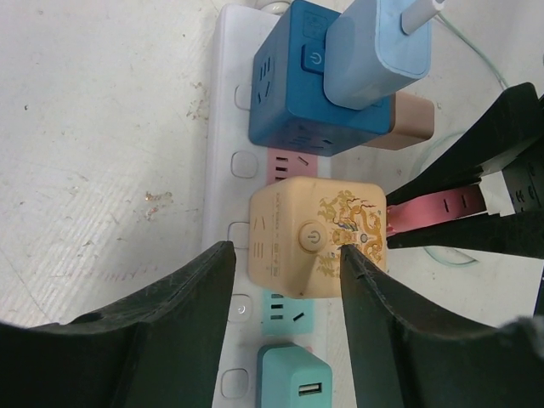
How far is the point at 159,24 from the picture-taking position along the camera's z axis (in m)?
0.245

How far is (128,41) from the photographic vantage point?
238 mm

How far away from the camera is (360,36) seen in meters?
0.150

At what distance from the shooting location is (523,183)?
0.178 meters

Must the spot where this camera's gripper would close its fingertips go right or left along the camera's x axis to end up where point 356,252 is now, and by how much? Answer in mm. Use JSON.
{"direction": "right", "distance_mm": 23}

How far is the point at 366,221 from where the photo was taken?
7.04 inches

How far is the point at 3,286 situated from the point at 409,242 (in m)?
0.226

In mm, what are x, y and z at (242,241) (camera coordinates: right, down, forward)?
(-17, 22, 218)

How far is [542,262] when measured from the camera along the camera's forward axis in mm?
345

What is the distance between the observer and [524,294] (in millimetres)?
332

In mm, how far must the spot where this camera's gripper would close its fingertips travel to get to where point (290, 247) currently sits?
18

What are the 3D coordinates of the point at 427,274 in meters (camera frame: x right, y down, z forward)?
(0.130, 0.059, 0.297)

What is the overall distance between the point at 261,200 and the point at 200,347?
0.342 feet

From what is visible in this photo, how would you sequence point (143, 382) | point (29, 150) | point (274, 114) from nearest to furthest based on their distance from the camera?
1. point (143, 382)
2. point (274, 114)
3. point (29, 150)

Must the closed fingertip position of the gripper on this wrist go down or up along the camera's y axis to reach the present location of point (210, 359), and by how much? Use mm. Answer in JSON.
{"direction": "down", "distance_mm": 28}

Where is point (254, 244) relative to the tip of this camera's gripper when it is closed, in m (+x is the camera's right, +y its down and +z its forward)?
(-0.015, 0.004, 0.055)

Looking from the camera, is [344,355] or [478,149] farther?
[344,355]

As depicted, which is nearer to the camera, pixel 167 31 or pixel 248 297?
pixel 248 297

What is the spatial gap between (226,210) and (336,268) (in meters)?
0.078

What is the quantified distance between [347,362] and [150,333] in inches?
9.08

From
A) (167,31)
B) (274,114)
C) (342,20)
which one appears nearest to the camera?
(342,20)

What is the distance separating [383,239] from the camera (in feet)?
0.596

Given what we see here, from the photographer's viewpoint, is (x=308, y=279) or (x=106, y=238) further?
(x=106, y=238)

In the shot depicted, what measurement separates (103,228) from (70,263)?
0.026 m

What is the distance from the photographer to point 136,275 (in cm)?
22.7

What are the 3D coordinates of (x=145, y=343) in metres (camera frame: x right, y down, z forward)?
(-0.022, 0.025, 0.067)

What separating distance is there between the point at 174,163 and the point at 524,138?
7.53 inches
